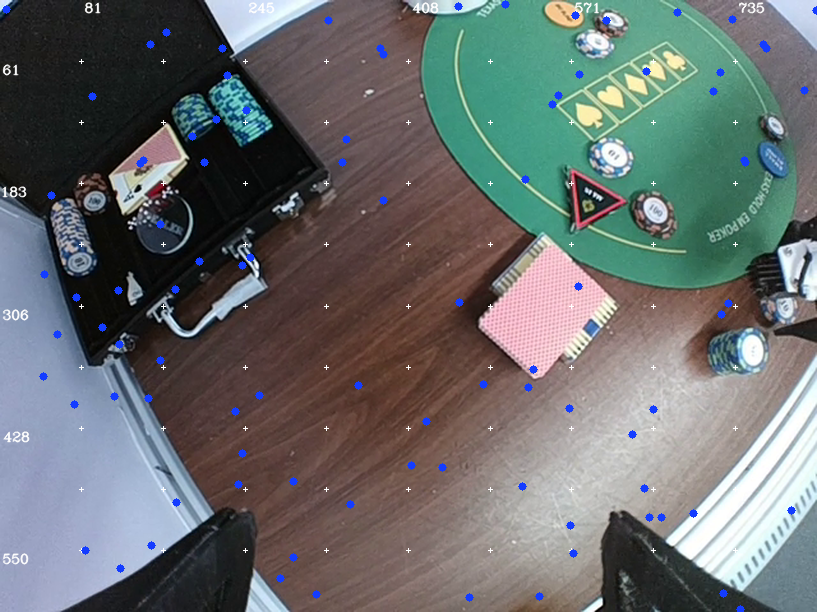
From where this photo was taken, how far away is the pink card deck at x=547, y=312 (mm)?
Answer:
Approximately 320 mm.
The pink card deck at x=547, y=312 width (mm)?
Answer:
Approximately 90 mm.
